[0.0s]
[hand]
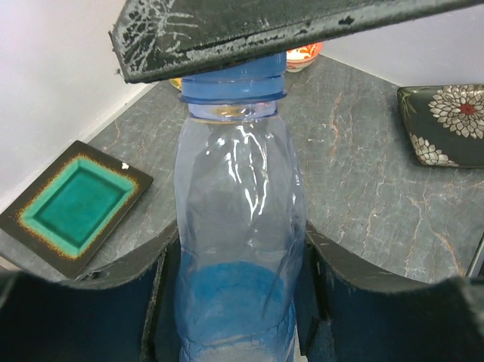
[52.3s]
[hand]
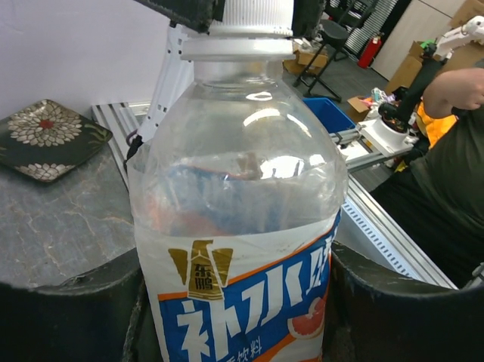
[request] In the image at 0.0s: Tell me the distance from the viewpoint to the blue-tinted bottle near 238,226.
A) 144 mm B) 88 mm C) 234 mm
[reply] B
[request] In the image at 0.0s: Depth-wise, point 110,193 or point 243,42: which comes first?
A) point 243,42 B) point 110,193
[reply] A
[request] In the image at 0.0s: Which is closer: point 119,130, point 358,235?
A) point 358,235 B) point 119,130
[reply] A
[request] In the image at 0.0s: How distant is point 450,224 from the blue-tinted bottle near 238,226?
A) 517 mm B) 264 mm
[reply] A
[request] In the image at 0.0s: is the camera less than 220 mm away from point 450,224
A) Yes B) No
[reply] B
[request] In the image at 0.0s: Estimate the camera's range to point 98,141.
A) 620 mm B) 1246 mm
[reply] A
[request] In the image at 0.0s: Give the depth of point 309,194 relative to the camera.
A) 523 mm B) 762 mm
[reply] A
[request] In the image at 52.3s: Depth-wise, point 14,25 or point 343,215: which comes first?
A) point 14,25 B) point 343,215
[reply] A
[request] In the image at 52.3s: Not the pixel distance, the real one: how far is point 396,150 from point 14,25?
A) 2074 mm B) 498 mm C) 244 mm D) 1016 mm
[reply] D
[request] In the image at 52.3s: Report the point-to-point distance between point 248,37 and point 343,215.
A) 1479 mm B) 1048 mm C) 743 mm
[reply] C
